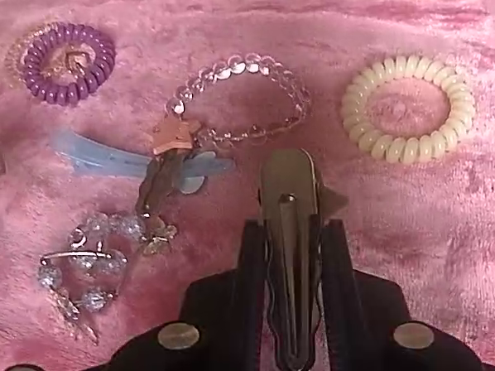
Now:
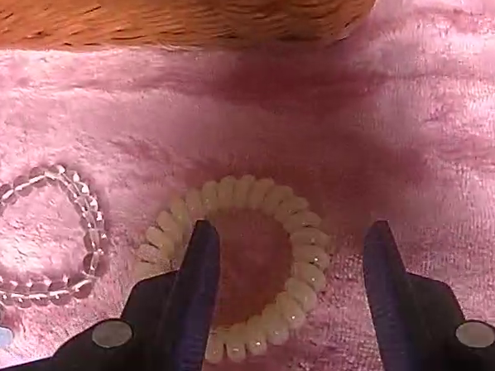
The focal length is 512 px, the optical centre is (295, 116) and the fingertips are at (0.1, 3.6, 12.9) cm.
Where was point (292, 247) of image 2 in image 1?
[449, 100]
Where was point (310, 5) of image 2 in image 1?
out of view
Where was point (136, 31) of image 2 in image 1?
out of view
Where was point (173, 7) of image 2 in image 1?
out of view
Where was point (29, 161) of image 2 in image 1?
[223, 56]
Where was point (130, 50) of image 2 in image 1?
out of view
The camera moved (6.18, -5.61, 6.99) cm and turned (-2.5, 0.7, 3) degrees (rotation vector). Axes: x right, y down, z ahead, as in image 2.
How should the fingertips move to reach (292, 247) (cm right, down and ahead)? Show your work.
Same point in image 1: (449, 100)
Lens distortion: small
With the camera's turn undone = (449, 100) rotated by (2.5, -0.7, -3) degrees = (441, 70)
Disparity in y = 70 - 247 = -177 px
Pixels from centre = 70 - 116 = -46 px
Depth = (focal length · move down - pixels from centre · move ahead) / disparity = (512 · (-5.61) - (-46) · 6.99) / (-177) = (-2872.32 - (-321.54)) / (-177) = -2550.78 / (-177) = 14.4 cm
Right of the camera = (x - centre x) · depth / focal length = (292 - 295) · 14.4 / 512 = -0.1 cm
Down from the camera = (y - centre y) · depth / focal length = (247 - 116) · 14.4 / 512 = 3.7 cm
Offset = (right, down, depth) - fingertips = (-0.1, 3.7, 14.4) - (0.1, 3.6, 12.9) = (-0.2, 0.1, 1.5) cm
Would the fingertips close on that exact spot? maybe
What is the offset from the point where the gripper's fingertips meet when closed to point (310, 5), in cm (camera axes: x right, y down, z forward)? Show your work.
Same point in image 1: out of view, so can't triangulate
Depth ≈ 16.2 cm
Right of the camera = (x - centre x) · depth / focal length = (310 - 295) · 16.2 / 512 = 0.5 cm
Down from the camera = (y - centre y) · depth / focal length = (5 - 116) · 16.2 / 512 = -3.5 cm
Offset = (right, down, depth) - fingertips = (0.5, -3.5, 16.2) - (0.1, 3.6, 12.9) = (0.4, -7.1, 3.3) cm
Would the fingertips close on that exact spot? no
